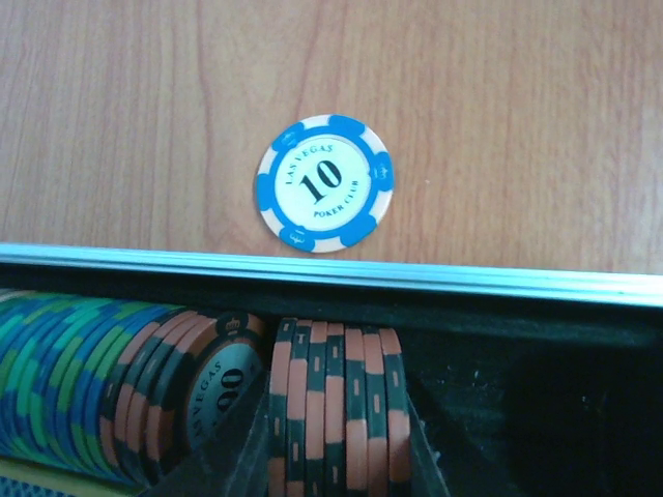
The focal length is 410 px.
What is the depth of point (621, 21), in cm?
10.2
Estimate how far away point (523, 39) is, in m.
0.107
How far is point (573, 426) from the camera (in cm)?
8.8
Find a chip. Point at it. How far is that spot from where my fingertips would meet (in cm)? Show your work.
Where the fingertips would meet: pixel (333, 398), depth ~ 9.5 cm
Chip: pixel (325, 173), depth ~ 11.5 cm
Forward = object depth - fingertip depth = 11.5 - 9.5 = 2.0 cm
Right of the fingertips ~ -0.2 cm
Down from the fingertips ~ -5.6 cm
Total distance = sqrt(forward**2 + right**2 + down**2) = sqrt(2.0**2 + (-0.2)**2 + (-5.6)**2) = 5.9 cm
